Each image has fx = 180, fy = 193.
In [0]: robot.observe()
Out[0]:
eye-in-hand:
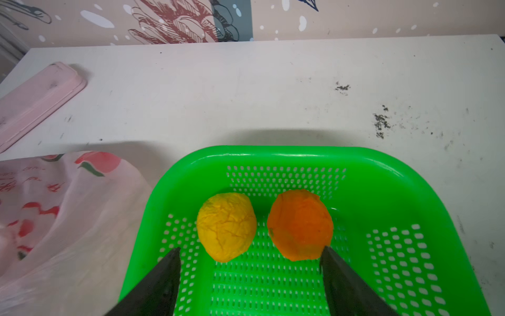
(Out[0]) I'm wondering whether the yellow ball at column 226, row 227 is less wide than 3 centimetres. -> no
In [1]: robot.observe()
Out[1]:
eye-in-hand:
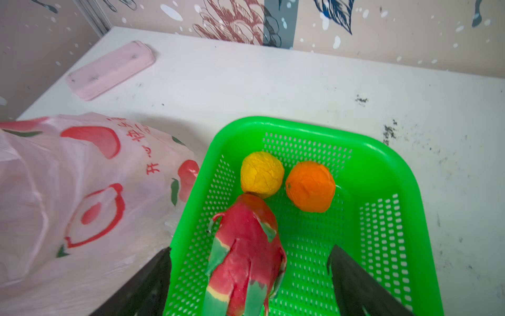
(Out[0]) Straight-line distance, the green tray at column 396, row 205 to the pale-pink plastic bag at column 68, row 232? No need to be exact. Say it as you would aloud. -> thirty centimetres
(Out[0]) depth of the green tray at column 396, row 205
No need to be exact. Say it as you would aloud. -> eighteen centimetres
